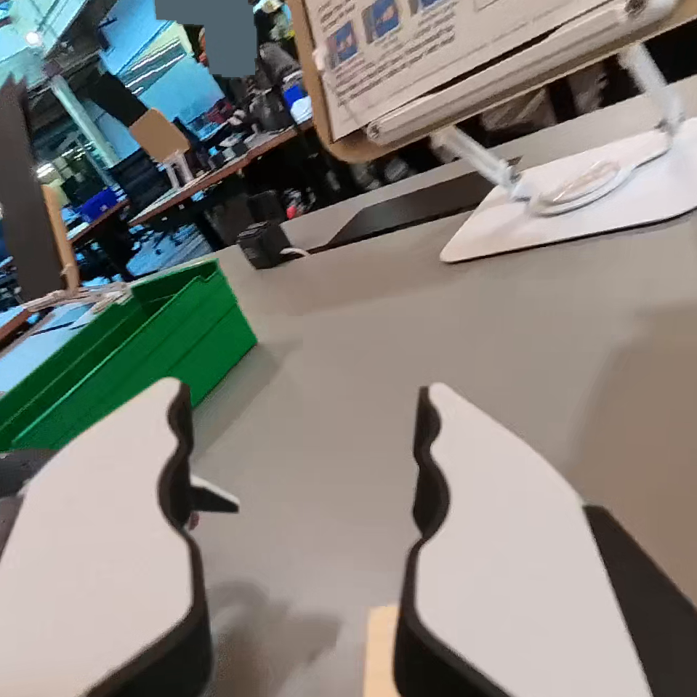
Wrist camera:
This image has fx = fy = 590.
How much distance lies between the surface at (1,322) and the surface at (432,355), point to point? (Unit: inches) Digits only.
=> 74.8
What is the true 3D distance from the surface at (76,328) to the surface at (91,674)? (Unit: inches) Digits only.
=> 58.8
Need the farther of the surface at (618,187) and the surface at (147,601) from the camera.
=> surface at (618,187)
